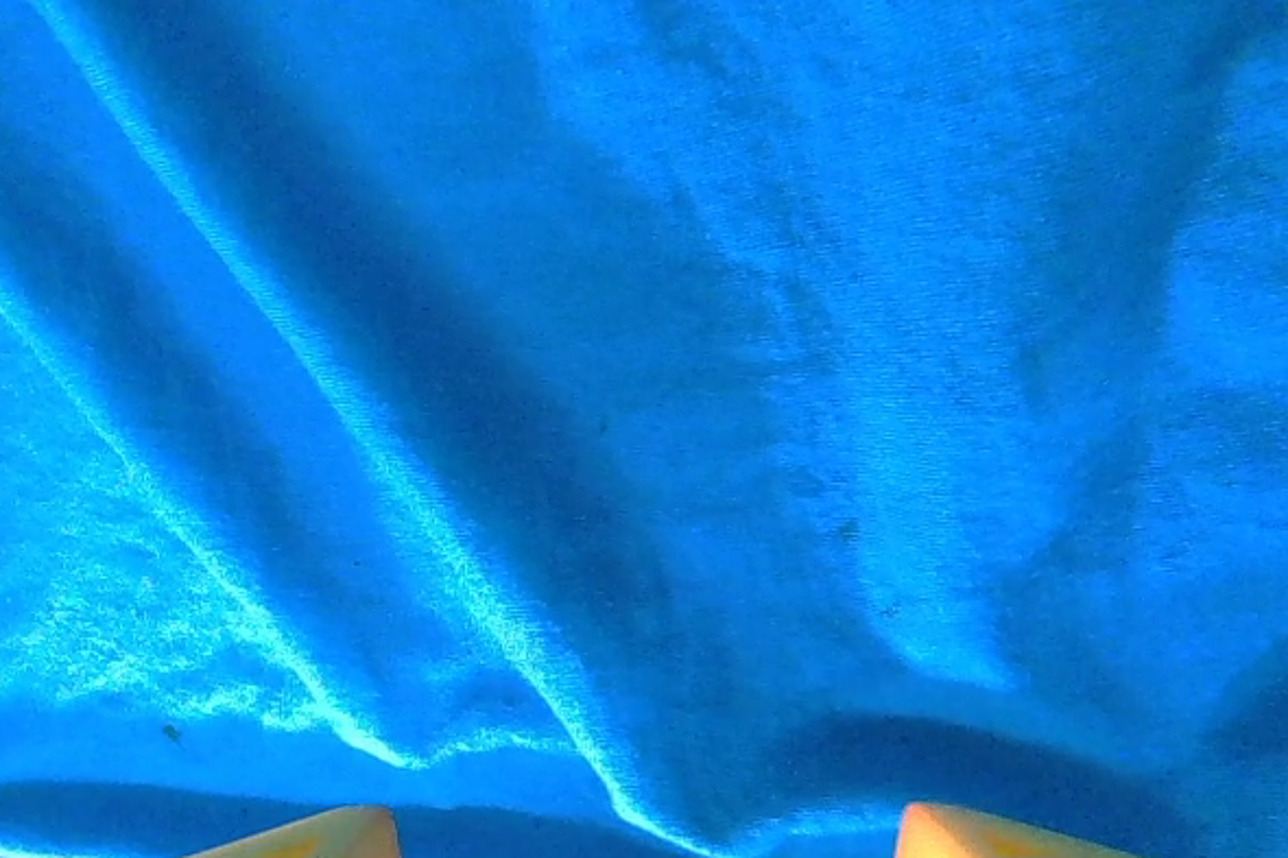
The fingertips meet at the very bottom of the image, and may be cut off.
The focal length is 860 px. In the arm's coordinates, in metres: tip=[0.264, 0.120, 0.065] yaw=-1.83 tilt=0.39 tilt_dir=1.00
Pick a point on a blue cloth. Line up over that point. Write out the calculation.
Blue cloth: at (653, 442)
Where the gripper would land: (762, 643)
Gap right in the image ≈ -0.018 m
Gap up in the image ≈ 0.032 m
Image right, in the arm's axes = (cos(yaw), sin(yaw)) = (cos(-1.83), sin(-1.83)) = (-0.256, -0.967)
Image up, in the arm's axes = (-sin(yaw), cos(yaw)) = (0.967, -0.256)
Move = gap right × image right + gap up × image up = -0.018 × (-0.256, -0.967) + 0.032 × (0.967, -0.256) = (0.036, 0.009) m
Target = tip + move = (0.264, 0.120) + (0.036, 0.009) = (0.300, 0.129) m
Length of the move = √(0.036² + 0.009²) = 0.037 m
Lined up to begin with (within 0.02 m)? 0.037 ≥ 0.02, so no
